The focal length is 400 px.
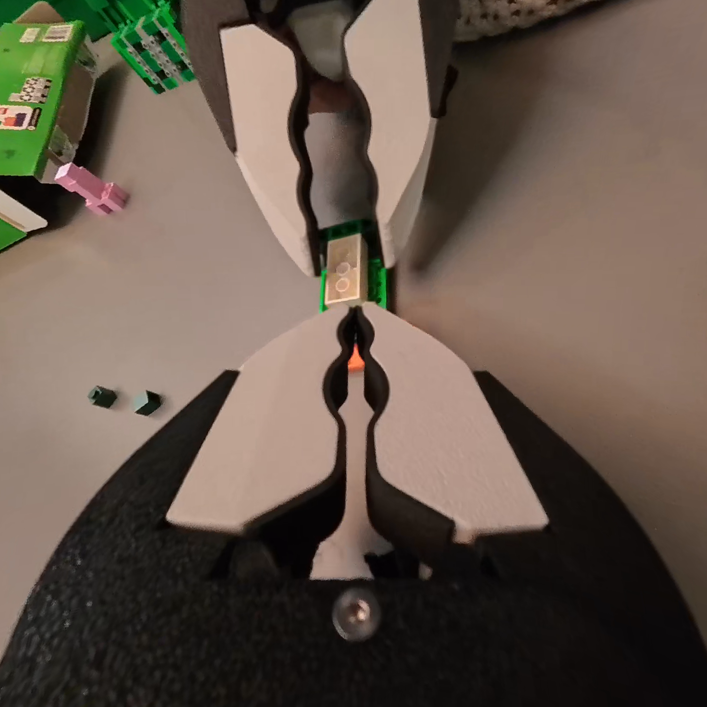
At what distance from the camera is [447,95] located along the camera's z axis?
0.643 ft

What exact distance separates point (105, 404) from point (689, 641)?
24.3 cm

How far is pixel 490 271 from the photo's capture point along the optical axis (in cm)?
16.2

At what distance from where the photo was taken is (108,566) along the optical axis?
5.9 centimetres

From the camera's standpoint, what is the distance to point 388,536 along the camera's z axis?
0.253 feet

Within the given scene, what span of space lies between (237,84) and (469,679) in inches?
6.81

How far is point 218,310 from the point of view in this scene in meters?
0.217

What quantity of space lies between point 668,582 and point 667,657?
0.011 meters

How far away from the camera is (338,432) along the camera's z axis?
81mm

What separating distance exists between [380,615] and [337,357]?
0.060m

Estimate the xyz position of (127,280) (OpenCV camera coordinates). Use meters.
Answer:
(-0.149, -0.049, 0.261)

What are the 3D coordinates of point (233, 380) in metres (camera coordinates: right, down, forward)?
(-0.028, 0.006, 0.094)

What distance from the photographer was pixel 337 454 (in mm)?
76

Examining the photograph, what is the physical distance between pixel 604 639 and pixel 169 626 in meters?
0.052

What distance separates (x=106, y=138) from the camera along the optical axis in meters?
0.362

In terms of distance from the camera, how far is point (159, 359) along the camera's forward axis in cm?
22.1

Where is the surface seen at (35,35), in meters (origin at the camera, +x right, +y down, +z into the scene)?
(-0.303, -0.304, 0.367)
